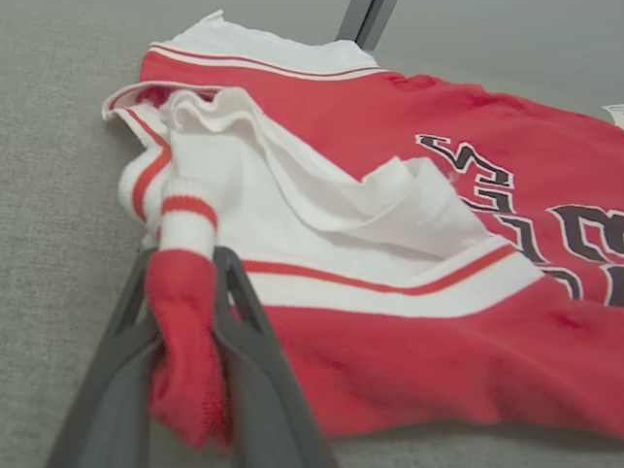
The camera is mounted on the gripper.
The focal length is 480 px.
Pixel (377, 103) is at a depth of 0.282 meters.
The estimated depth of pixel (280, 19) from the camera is 0.666 meters.
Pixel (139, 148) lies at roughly 0.204 meters from the camera.
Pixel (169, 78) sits 0.240 meters from the camera.
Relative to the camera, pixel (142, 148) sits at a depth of 0.204 meters.
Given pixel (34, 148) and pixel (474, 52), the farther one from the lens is pixel (474, 52).
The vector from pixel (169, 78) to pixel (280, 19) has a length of 0.479 meters.
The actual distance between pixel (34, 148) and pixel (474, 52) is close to 0.719 meters.
